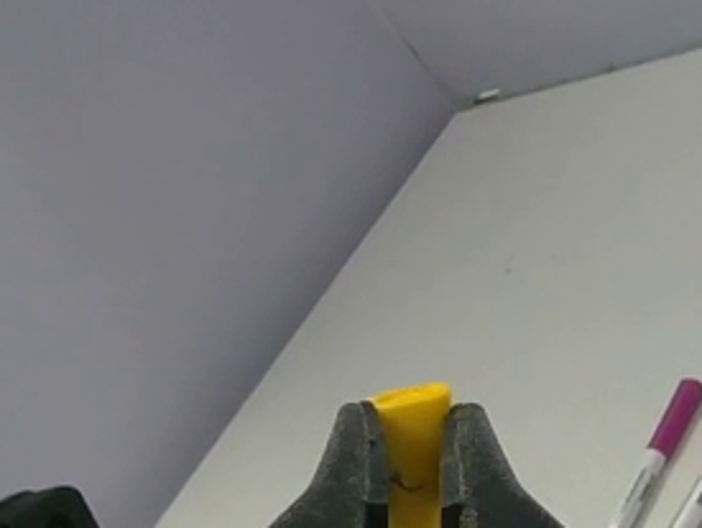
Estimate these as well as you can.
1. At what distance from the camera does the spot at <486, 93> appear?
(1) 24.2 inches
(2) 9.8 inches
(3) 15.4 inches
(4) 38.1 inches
4
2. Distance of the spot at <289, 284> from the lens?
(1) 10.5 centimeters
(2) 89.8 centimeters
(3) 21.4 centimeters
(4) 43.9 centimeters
2
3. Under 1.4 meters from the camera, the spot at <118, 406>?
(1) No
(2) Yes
2
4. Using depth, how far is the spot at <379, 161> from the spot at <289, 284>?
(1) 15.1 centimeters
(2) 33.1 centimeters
1
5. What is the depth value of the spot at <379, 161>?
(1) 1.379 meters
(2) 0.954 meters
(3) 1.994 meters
2
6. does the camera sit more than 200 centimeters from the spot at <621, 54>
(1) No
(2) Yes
1
